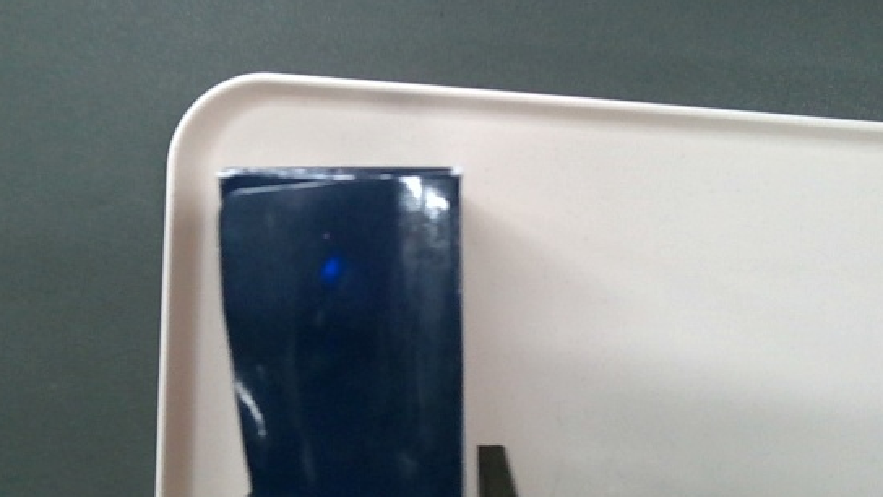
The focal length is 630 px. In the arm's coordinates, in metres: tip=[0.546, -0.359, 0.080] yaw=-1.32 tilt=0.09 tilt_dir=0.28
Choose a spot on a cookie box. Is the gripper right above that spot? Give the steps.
Cookie box: pixel (340, 340)
Going straight down, the gripper lands at: (383, 466)
Gap right in the picture ≈ -0.002 m
Gap up in the picture ≈ 0.044 m
Picture right, in the arm's axes = (cos(yaw), sin(yaw)) = (cos(-1.32), sin(-1.32)) = (0.248, -0.969)
Picture up, in the arm's axes = (-sin(yaw), cos(yaw)) = (0.969, 0.248)
Move = gap right * picture right + gap up * picture up = -0.002 * (0.248, -0.969) + 0.044 * (0.969, 0.248) = (0.042, 0.013) m
Target = tip + move = (0.546, -0.359) + (0.042, 0.013) = (0.588, -0.346) m
Length of the move = sqrt(0.042^2 + 0.013^2) = 0.044 m
Lined up (within 0.02 m)? 0.044 >= 0.02, so no
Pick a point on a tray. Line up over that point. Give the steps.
Tray: pixel (687, 322)
Going straight down, the gripper lands at: (383, 466)
Gap right in the picture ≈ 0.107 m
Gap up in the picture ≈ 0.024 m
Picture right, in the arm's axes = (cos(yaw), sin(yaw)) = (cos(-1.32), sin(-1.32)) = (0.248, -0.969)
Picture up, in the arm's axes = (-sin(yaw), cos(yaw)) = (0.969, 0.248)
Move = gap right * picture right + gap up * picture up = 0.107 * (0.248, -0.969) + 0.024 * (0.969, 0.248) = (0.050, -0.098) m
Target = tip + move = (0.546, -0.359) + (0.050, -0.098) = (0.596, -0.457) m
Length of the move = sqrt(0.050^2 + (-0.098)^2) = 0.110 m
Already lined up (within 0.02 m)? 0.110 >= 0.02, so no
